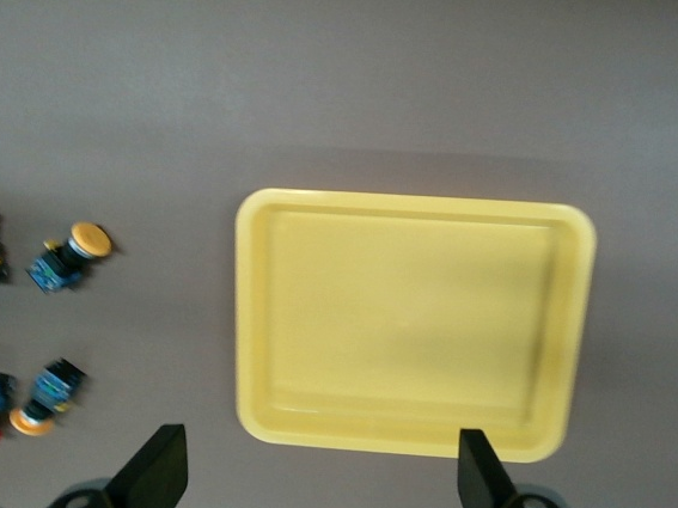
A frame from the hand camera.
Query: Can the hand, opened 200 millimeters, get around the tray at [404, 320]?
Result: Nope.
